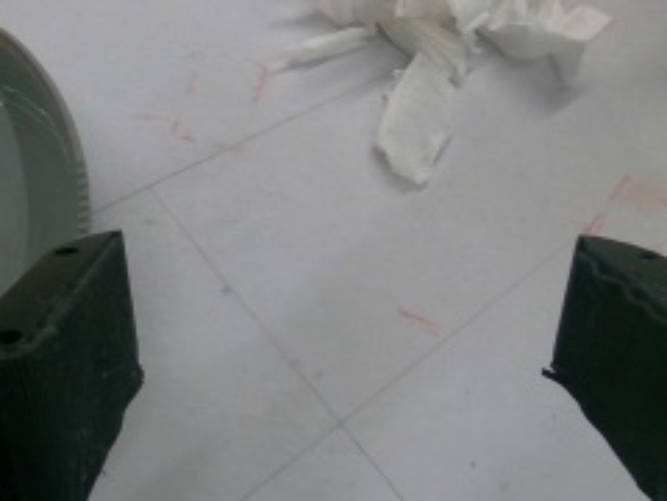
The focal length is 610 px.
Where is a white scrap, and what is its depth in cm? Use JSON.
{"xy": [415, 121], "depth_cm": 21.3}
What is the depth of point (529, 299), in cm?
19.3
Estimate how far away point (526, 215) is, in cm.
20.8
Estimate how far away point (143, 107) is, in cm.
19.9
